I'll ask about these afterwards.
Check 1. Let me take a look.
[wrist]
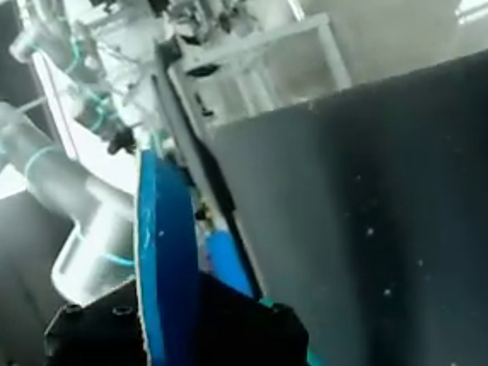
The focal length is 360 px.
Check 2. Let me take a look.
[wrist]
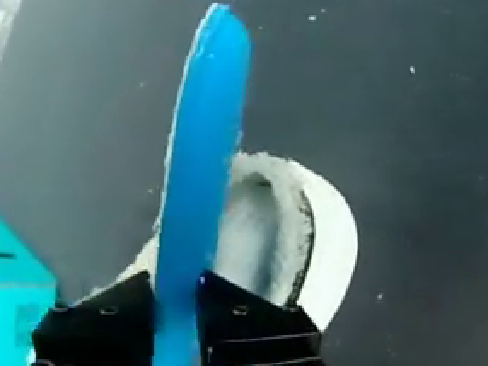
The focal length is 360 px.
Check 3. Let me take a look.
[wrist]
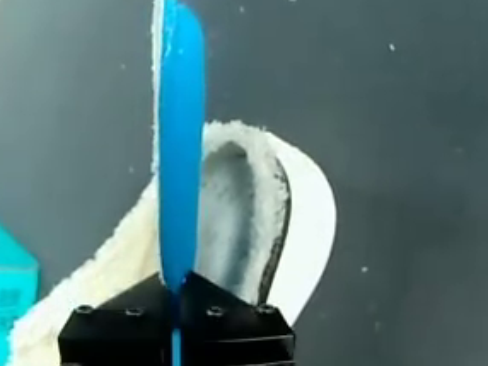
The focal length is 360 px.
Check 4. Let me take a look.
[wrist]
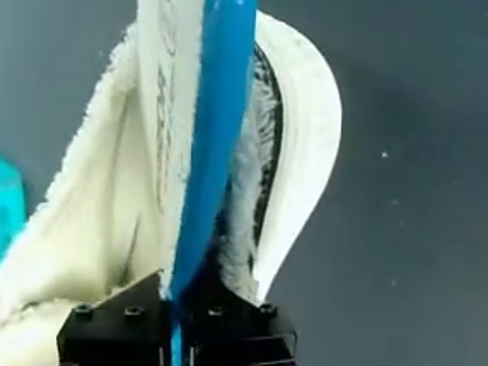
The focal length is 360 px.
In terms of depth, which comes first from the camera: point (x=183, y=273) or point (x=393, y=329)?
point (x=183, y=273)
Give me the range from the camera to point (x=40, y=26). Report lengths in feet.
0.7 ft
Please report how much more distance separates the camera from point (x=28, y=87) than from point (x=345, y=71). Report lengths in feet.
0.3 ft
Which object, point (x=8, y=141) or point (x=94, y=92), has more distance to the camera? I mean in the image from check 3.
point (x=8, y=141)
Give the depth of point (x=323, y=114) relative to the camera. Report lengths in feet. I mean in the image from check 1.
0.7 ft
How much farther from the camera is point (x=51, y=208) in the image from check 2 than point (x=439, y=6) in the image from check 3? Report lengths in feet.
0.6 ft
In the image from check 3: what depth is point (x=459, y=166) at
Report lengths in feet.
0.5 ft
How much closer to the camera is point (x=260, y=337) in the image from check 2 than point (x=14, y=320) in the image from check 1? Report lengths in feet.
9.6 ft
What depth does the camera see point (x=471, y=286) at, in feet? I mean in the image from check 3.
0.4 ft
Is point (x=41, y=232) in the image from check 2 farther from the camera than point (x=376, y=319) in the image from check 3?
yes
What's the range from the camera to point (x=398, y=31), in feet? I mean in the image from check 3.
0.5 ft
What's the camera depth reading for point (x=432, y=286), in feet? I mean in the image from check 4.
0.4 ft
